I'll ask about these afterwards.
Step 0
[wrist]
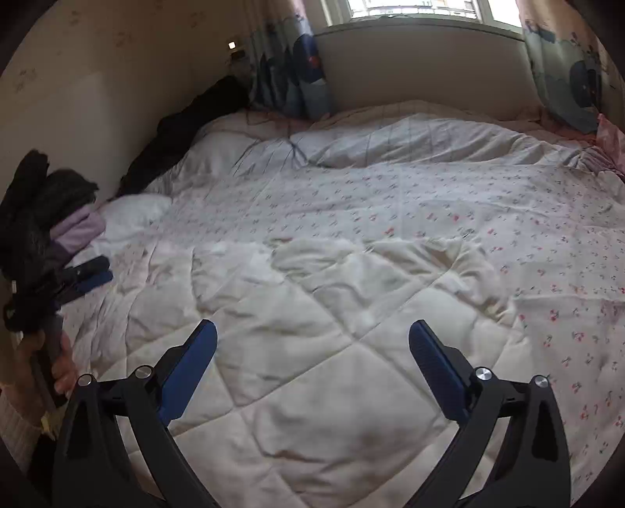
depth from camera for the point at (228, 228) 0.484 m
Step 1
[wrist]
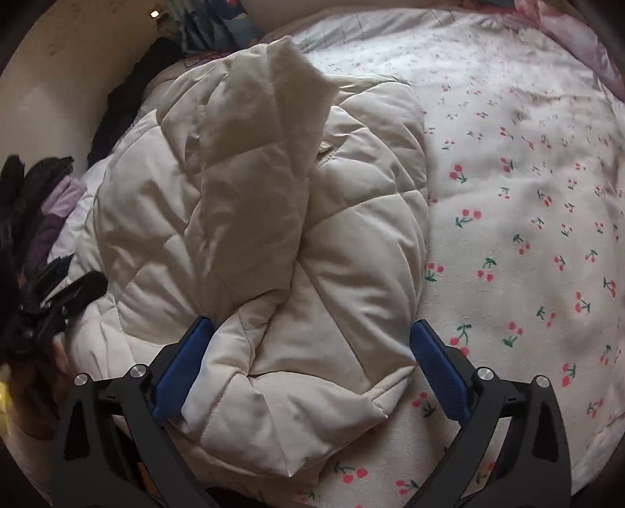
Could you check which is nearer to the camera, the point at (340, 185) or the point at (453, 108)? The point at (340, 185)
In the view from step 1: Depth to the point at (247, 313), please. 0.100 m
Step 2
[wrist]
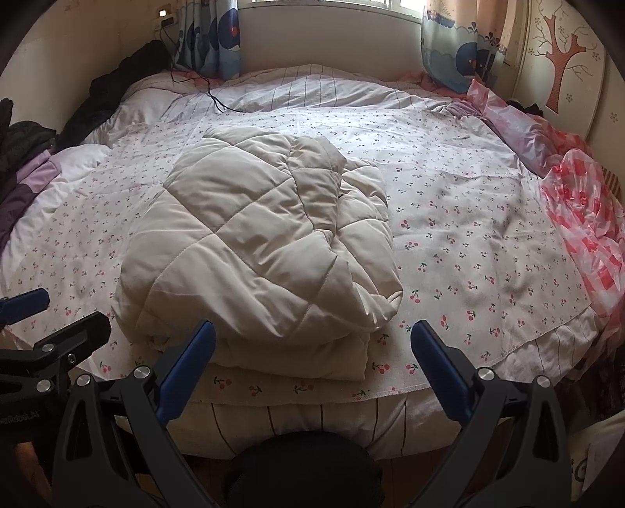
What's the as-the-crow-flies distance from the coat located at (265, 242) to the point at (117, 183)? 0.539 m
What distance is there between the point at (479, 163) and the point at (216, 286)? 0.698 m
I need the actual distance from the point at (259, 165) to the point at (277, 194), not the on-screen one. 0.040 m
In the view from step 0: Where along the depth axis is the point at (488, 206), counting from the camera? 0.319 m
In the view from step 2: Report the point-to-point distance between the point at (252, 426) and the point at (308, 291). 0.153 m
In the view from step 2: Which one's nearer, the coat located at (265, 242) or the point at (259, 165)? The coat located at (265, 242)
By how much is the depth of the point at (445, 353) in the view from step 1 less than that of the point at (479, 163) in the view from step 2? 0.439 m
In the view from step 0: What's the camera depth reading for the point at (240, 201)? 0.565 m
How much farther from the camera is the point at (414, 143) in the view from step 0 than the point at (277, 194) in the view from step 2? 0.308 m
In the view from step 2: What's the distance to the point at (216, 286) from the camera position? 0.157 m
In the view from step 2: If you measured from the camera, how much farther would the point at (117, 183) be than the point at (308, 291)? 0.271 m
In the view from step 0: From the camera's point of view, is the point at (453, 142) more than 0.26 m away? Yes
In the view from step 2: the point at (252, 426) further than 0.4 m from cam No
